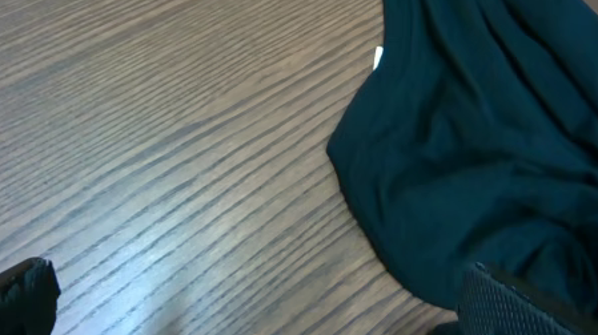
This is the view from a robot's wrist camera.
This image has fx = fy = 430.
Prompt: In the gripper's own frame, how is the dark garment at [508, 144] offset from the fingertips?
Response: Right 6.3 inches; down 2.2 inches; forward 6.9 inches

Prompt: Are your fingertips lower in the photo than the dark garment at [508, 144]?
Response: Yes

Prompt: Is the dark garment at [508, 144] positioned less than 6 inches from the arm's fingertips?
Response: No

